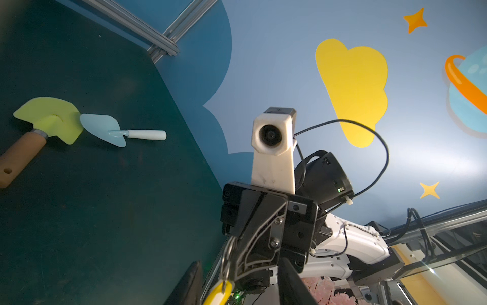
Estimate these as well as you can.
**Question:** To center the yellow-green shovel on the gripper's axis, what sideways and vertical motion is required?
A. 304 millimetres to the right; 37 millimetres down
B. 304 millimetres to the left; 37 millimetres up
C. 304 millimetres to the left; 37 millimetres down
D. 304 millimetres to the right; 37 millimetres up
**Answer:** B

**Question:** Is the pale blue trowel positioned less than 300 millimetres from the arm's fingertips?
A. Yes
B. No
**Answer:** B

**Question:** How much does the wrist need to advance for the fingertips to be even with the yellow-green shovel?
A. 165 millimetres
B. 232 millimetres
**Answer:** B

